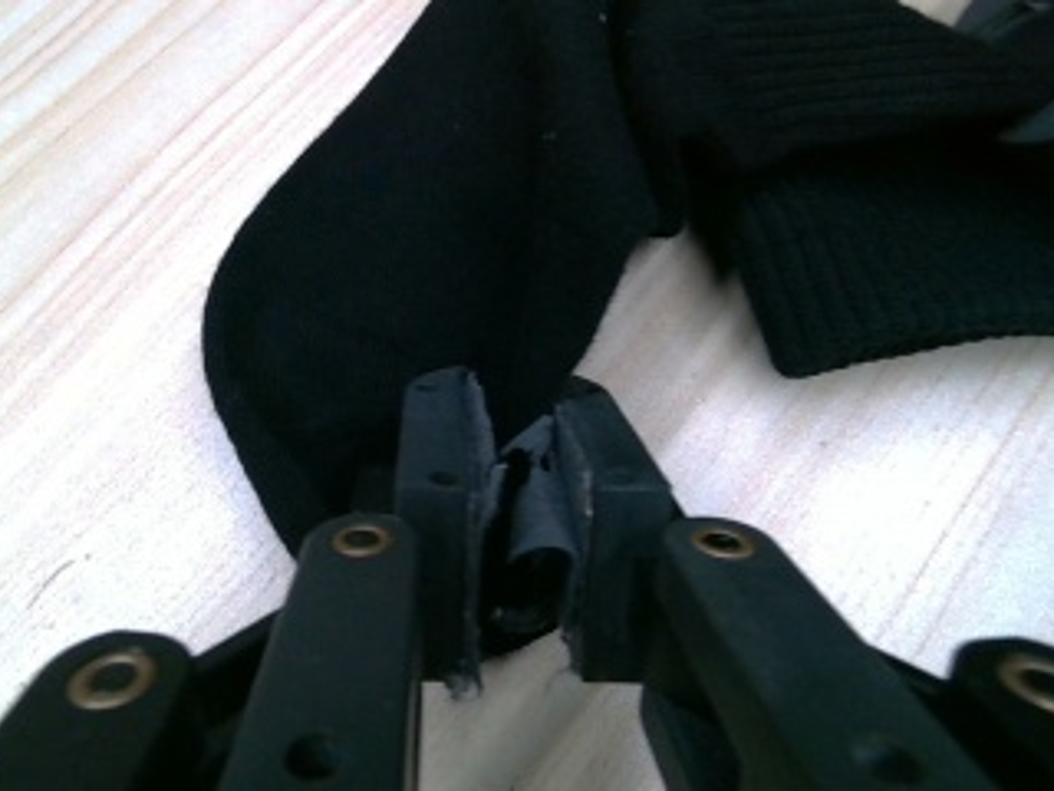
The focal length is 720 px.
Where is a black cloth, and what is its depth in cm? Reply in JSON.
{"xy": [561, 126], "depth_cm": 10.8}
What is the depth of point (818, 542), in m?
0.108
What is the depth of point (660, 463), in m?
0.114
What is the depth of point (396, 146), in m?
0.123
